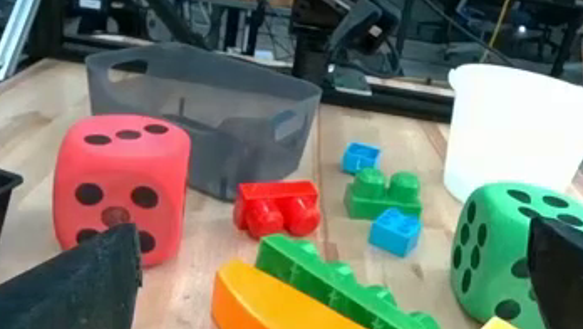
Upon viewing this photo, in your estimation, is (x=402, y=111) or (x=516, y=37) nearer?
(x=402, y=111)

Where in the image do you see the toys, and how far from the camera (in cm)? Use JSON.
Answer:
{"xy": [334, 299], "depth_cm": 32.2}

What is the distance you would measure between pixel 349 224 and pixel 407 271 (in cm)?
6.9

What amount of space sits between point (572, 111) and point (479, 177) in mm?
100

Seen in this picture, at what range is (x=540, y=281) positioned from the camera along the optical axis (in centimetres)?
10.2

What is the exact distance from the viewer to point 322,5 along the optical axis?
23.12 inches

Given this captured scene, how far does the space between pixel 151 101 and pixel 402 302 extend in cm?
27.0

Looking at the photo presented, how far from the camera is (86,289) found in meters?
0.084

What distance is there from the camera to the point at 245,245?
0.409 m

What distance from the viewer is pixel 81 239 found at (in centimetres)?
34.5

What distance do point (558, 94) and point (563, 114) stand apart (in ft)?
0.331

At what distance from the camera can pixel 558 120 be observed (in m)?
0.461

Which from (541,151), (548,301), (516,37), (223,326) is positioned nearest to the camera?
(548,301)

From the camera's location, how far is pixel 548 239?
9.9cm

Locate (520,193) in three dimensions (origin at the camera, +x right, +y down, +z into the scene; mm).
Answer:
(154, 20, 365)

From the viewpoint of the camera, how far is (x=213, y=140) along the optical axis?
1.449 ft

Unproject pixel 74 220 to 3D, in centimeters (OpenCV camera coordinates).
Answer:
(-13.4, 3.5, 33.8)

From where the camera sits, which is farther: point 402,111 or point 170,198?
point 402,111
